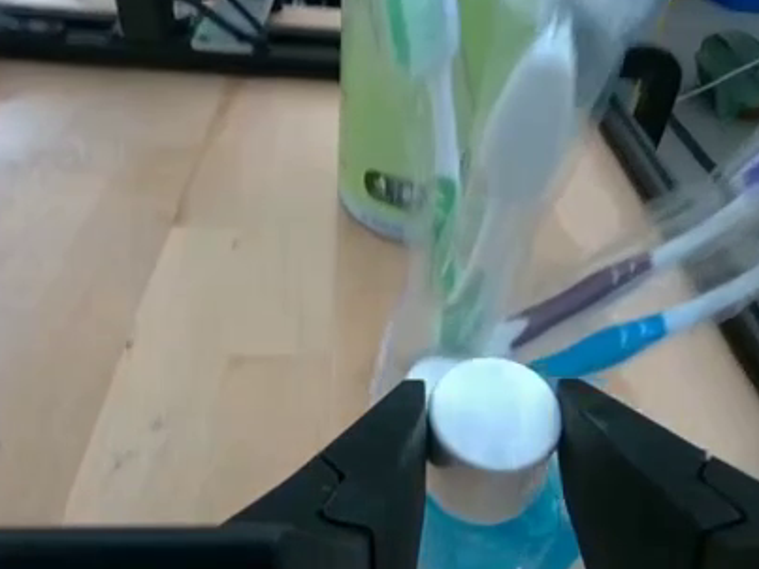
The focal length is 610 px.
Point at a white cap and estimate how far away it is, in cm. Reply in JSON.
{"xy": [492, 402], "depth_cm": 10.0}
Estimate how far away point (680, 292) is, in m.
0.35
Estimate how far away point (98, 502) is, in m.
0.22
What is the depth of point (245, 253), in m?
0.33
